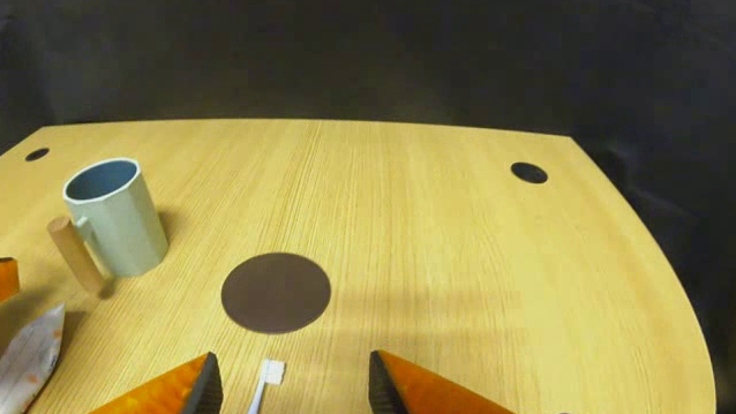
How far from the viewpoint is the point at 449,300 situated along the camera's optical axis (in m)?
0.30

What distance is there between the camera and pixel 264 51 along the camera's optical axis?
48.7 centimetres

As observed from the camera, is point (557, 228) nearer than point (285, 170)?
Yes

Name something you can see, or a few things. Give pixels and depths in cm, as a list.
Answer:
- coaster [276, 293]: 28.5 cm

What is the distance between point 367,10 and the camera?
43.0cm

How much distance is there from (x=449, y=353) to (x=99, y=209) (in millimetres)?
292

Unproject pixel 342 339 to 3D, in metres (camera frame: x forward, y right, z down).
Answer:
(0.258, -0.016, 0.111)

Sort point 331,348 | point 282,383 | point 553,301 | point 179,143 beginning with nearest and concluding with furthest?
point 282,383 < point 331,348 < point 553,301 < point 179,143

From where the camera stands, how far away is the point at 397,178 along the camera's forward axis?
1.473ft

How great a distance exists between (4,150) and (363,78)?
2.752 feet

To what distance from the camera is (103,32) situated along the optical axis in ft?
1.47

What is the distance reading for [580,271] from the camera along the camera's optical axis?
0.32 m

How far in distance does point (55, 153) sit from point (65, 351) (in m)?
0.46

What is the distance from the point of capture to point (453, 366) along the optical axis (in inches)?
9.60

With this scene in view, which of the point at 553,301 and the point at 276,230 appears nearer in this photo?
the point at 553,301

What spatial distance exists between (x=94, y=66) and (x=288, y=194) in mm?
497

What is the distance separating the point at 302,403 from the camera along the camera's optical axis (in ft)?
0.69

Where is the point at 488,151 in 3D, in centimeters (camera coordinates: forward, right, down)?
(50.9, 17.5, -8.7)
